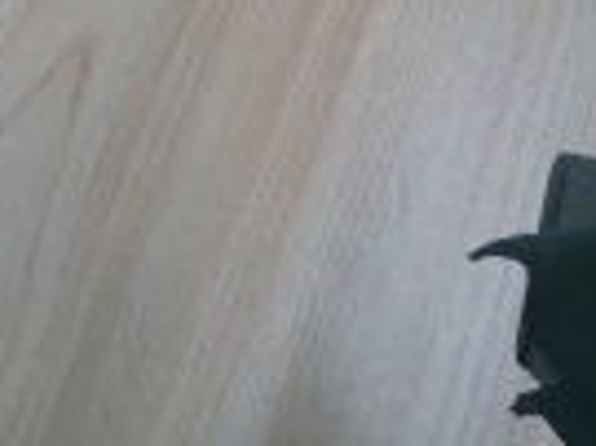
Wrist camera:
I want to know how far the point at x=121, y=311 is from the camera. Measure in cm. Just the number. 14.2
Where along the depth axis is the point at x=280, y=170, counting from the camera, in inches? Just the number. 6.1
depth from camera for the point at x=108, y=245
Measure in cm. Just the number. 14.6
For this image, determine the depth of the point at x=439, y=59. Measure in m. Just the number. 0.166
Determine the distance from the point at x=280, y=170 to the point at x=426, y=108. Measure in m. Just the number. 0.026
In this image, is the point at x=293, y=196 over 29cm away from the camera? No.
